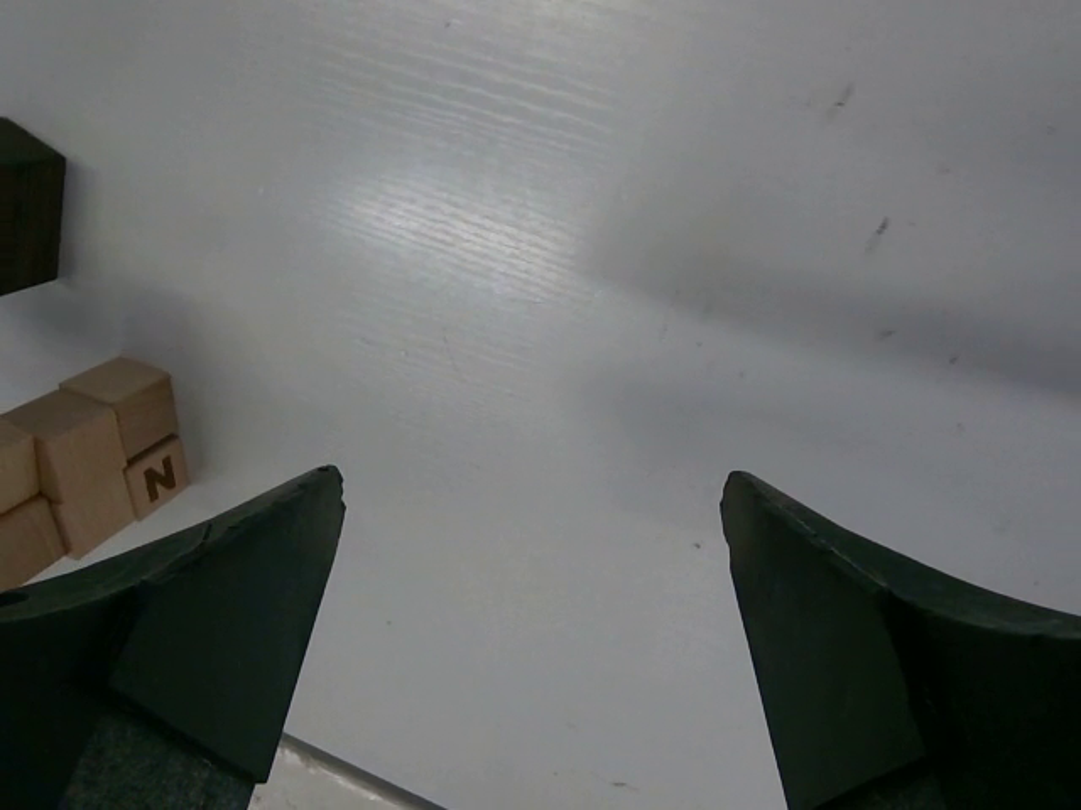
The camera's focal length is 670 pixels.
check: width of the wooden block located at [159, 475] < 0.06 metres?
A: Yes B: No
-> A: Yes
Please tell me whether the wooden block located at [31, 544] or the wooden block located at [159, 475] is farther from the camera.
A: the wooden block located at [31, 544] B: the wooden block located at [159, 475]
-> B: the wooden block located at [159, 475]
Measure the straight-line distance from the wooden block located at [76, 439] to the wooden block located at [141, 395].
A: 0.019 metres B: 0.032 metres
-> B: 0.032 metres
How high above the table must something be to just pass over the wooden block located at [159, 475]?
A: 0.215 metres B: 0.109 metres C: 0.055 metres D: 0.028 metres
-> D: 0.028 metres
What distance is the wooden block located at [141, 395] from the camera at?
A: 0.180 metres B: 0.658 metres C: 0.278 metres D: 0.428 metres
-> C: 0.278 metres
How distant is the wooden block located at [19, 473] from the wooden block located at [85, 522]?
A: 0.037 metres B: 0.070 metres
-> A: 0.037 metres
